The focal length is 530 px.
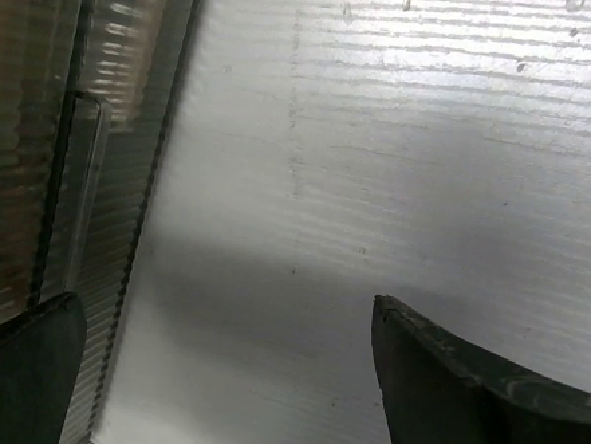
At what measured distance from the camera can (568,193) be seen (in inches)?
6.00

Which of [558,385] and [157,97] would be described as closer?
[558,385]

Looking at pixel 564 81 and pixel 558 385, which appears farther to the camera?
pixel 564 81

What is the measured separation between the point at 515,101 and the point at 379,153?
1.53 inches

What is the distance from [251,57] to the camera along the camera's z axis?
0.170 meters

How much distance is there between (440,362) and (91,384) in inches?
6.22

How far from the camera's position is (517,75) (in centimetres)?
15.1

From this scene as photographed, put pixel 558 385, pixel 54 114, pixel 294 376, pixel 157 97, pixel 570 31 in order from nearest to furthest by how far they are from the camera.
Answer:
pixel 558 385, pixel 54 114, pixel 570 31, pixel 157 97, pixel 294 376

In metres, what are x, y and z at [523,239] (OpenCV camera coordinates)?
(0.065, 0.005, 0.158)

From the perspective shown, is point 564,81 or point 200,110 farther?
point 200,110

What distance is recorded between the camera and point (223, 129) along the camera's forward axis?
0.582 ft

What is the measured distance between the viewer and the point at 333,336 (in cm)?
18.0

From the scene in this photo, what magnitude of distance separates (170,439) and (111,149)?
125 mm

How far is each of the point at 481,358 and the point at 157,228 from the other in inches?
5.03

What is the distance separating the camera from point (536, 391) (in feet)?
0.268

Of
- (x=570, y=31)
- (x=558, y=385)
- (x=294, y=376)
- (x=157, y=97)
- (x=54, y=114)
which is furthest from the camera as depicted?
(x=294, y=376)

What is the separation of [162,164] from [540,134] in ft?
0.391

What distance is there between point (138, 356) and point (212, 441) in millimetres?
45

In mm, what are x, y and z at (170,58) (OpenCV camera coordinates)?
(-40, -52, 167)

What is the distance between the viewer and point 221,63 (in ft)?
0.568

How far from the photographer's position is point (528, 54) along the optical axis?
14.9 centimetres

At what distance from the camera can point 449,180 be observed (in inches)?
6.32

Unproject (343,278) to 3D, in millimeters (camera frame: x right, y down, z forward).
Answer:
(16, 19, 175)
